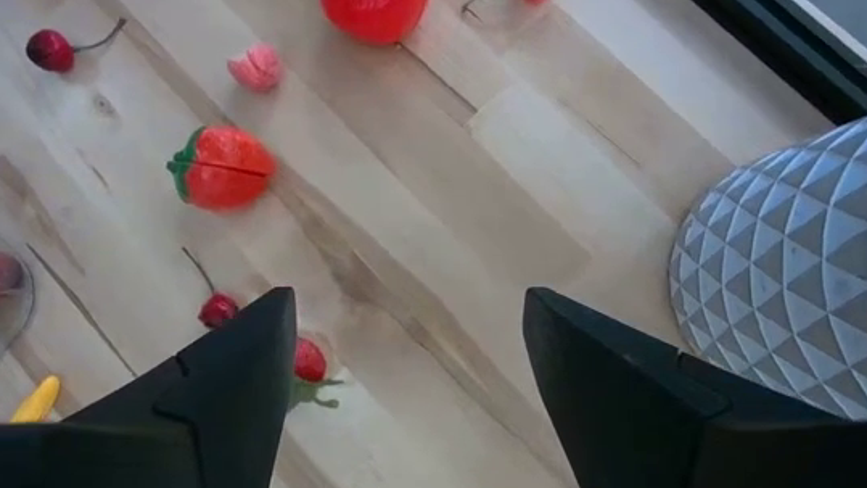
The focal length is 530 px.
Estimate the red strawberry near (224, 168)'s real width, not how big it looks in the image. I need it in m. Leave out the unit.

0.045

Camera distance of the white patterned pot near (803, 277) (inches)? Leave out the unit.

6.7

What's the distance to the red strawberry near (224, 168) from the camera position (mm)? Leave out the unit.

251

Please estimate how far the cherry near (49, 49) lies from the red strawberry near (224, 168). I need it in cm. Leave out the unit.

13.3

